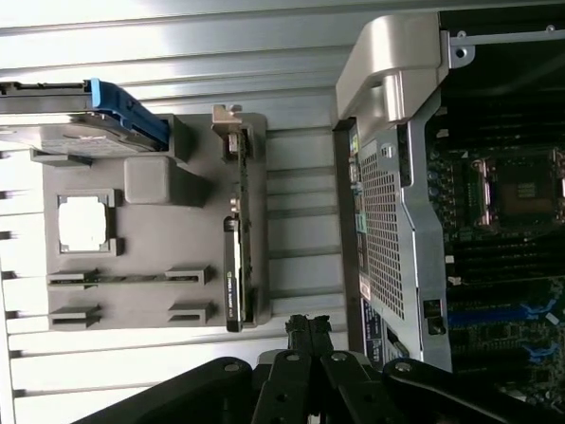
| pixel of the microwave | not visible |
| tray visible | YES |
